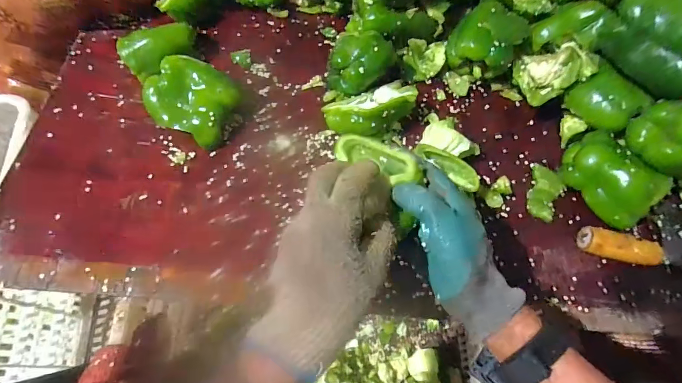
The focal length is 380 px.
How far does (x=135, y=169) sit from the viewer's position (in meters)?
0.461

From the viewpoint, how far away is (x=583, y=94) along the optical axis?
1.565ft

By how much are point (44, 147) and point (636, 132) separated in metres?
0.685

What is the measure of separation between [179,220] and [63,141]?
185 mm

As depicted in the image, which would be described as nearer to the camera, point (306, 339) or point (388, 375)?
point (306, 339)

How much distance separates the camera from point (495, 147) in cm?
50.6

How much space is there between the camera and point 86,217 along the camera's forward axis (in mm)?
430

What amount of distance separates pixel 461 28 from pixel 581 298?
360 millimetres

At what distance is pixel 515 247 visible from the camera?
1.481ft

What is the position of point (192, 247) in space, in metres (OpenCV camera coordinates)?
(-0.166, 0.063, 0.428)

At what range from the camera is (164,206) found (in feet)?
1.458

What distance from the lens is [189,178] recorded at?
462 mm

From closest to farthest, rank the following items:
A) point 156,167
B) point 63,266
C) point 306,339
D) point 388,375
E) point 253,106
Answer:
1. point 306,339
2. point 63,266
3. point 156,167
4. point 253,106
5. point 388,375

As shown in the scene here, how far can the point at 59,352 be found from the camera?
2.038ft

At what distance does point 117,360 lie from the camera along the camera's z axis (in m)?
0.439

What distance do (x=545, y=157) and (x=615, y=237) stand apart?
0.410ft

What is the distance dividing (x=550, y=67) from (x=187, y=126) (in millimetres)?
448

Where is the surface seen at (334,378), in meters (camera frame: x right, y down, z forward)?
(-0.010, 0.303, 0.621)

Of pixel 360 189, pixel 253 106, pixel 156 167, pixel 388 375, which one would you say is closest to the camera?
pixel 360 189

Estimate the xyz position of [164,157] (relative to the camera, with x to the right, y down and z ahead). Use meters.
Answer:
(-0.216, -0.042, 0.469)

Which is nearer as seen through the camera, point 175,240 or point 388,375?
point 175,240

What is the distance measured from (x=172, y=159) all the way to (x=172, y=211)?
0.068m

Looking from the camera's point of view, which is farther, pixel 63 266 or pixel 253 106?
pixel 253 106
